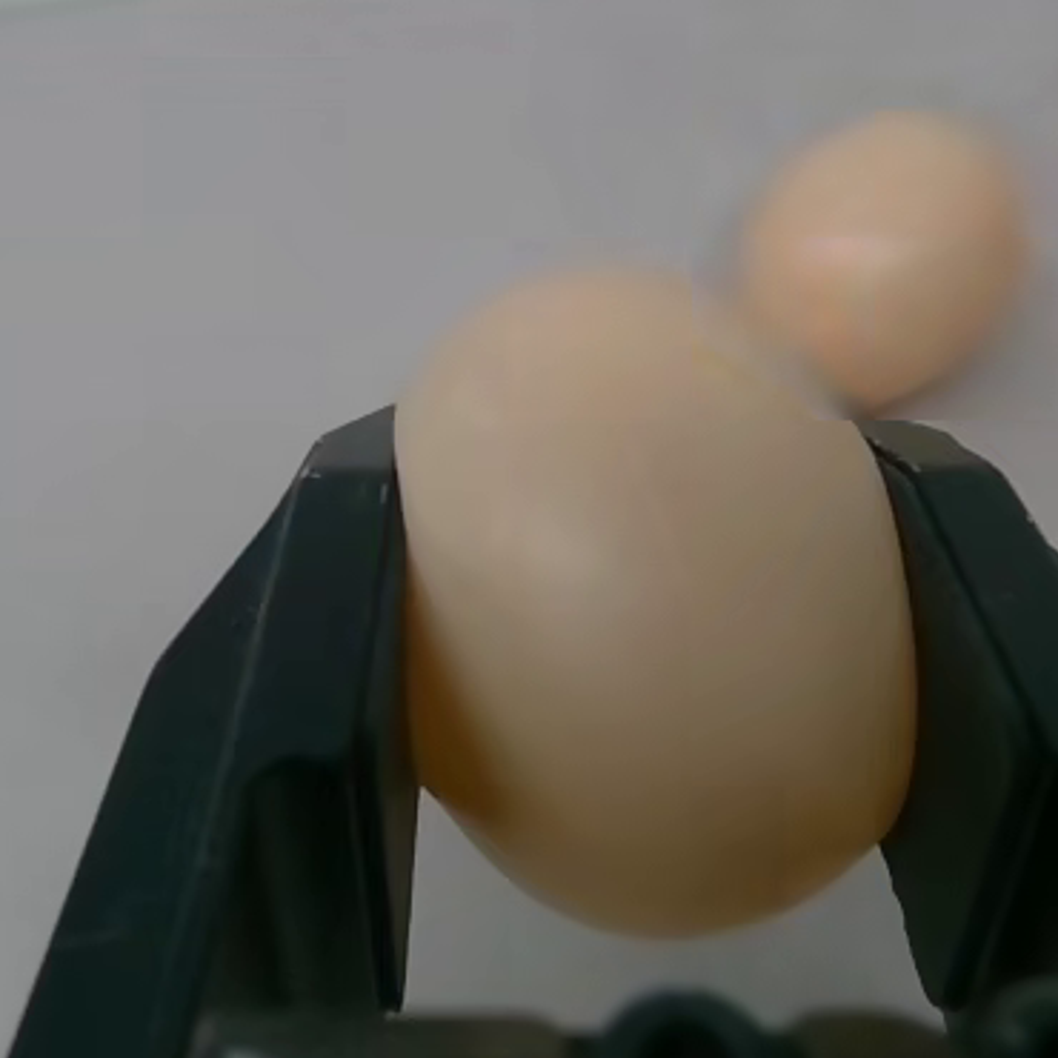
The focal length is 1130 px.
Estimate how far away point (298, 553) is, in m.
0.071
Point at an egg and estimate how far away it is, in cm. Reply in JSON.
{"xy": [664, 659], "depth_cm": 6.8}
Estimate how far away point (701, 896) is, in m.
0.071
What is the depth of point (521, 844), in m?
0.074
